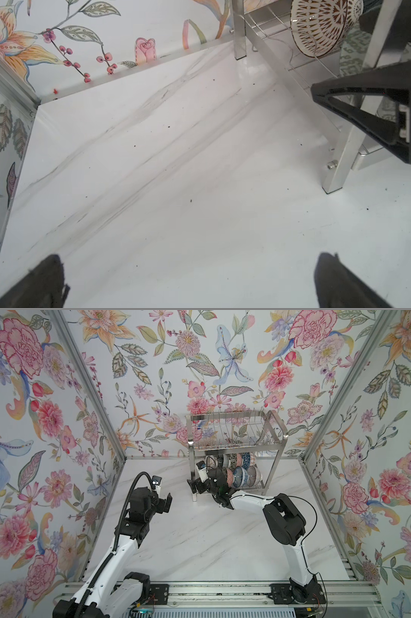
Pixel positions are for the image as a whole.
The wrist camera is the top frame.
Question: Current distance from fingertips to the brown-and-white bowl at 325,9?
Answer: 15.4 in

